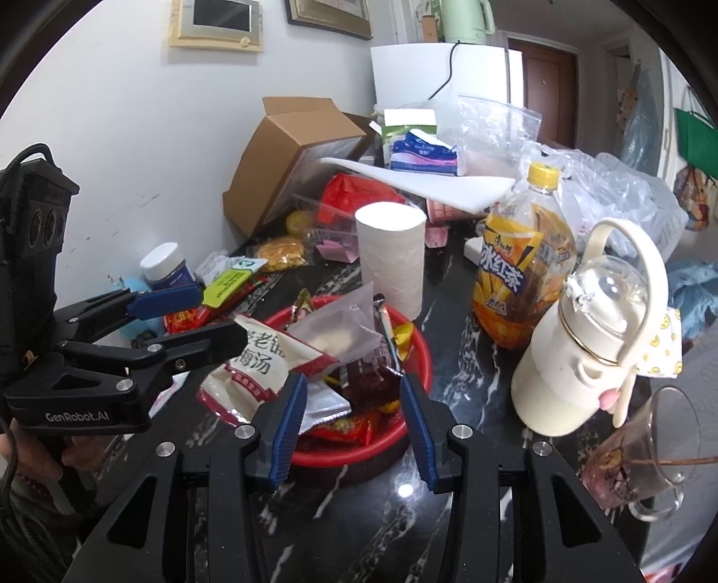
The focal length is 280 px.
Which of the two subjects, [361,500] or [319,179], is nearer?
[361,500]

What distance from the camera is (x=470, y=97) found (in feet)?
1.306

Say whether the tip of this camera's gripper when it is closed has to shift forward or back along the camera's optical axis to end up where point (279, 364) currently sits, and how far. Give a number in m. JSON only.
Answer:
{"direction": "forward", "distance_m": 0.044}

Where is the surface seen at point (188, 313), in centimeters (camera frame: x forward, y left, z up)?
(35.7, 24.3, -1.1)

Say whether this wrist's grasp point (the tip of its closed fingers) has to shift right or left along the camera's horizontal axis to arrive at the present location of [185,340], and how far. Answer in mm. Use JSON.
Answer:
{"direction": "left", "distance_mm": 76}

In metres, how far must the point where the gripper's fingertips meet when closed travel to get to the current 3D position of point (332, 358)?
0.071

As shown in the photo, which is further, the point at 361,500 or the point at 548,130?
the point at 548,130

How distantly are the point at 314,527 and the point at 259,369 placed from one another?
146mm

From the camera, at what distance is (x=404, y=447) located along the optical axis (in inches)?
8.76

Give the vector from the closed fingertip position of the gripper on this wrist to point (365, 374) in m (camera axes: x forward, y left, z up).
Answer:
(0.066, -0.008, -0.013)

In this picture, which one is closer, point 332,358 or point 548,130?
point 332,358

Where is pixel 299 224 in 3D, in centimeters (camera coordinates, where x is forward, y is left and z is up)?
(47.3, 9.7, 14.6)

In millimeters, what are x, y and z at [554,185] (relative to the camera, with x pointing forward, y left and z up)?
(176, -176, 106)

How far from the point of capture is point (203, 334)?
0.367 ft

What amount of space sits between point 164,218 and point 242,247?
0.627ft

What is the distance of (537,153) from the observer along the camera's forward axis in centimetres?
41.1

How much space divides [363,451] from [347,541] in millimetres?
91

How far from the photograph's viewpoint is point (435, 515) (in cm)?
17.1

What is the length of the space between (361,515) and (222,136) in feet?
2.037

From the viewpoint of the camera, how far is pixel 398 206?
285 millimetres

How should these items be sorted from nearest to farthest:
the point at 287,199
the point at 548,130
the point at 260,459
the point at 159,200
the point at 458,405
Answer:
1. the point at 260,459
2. the point at 458,405
3. the point at 159,200
4. the point at 287,199
5. the point at 548,130

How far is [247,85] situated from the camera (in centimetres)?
41.8

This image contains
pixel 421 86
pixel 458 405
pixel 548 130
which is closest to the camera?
pixel 458 405

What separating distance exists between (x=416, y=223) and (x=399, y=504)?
255 mm

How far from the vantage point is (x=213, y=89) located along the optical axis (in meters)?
0.356

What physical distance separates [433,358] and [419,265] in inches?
4.04

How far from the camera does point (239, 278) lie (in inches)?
15.12
